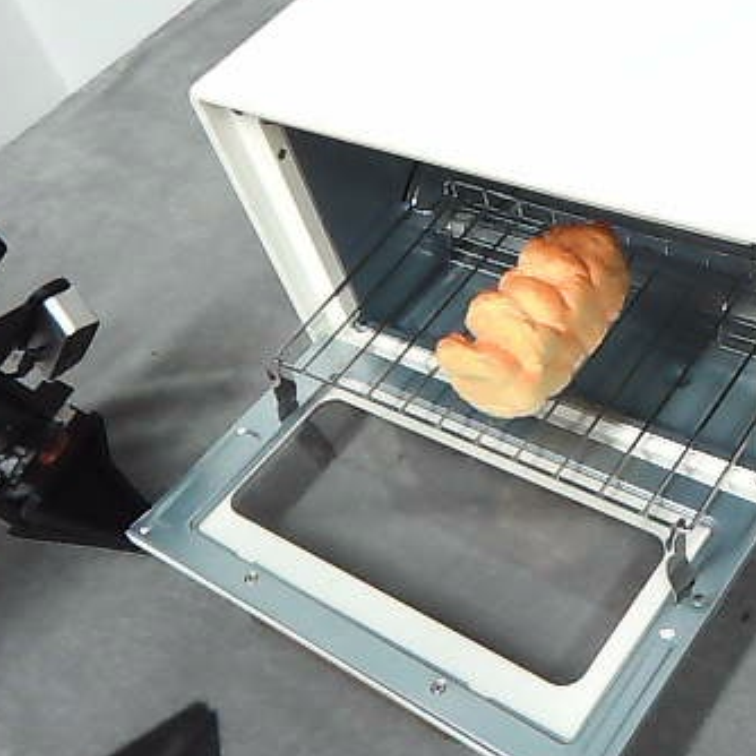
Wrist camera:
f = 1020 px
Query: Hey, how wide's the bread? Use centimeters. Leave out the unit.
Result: 5.3
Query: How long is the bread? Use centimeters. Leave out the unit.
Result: 10.6
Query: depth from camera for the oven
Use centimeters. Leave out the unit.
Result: 39.6
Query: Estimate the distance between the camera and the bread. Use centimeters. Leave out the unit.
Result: 45.1
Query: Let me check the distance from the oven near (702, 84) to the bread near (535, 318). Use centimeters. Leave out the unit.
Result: 11.6
